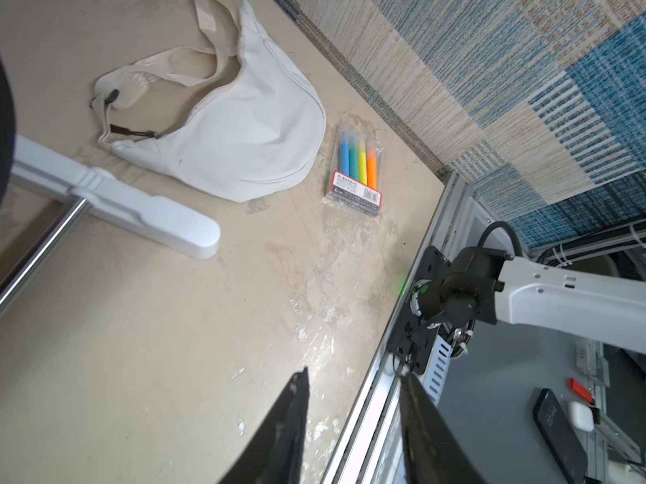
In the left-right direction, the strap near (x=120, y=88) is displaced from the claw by 27 cm left.
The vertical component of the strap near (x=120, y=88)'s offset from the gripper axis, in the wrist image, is 9 cm up.
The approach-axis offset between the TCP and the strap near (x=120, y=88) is 29 cm.
